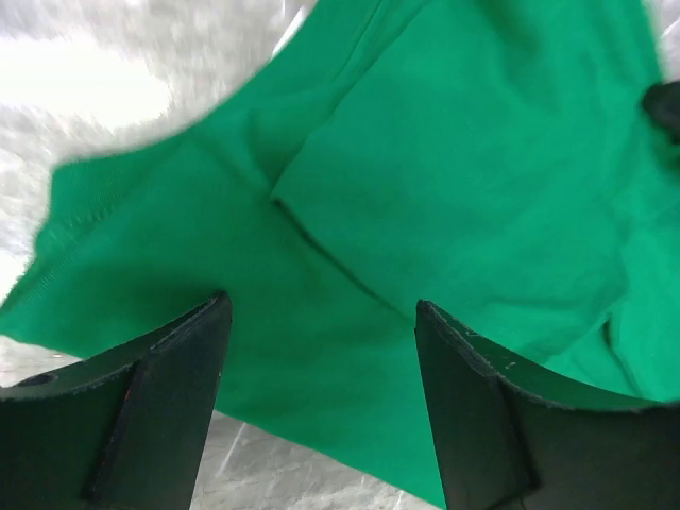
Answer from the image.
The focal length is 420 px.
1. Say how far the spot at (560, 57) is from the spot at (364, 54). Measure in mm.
About 99 mm
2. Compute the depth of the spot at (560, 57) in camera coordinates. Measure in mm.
About 192 mm
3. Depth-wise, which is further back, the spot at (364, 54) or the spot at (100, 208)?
The spot at (364, 54)
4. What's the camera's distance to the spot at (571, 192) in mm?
About 219 mm
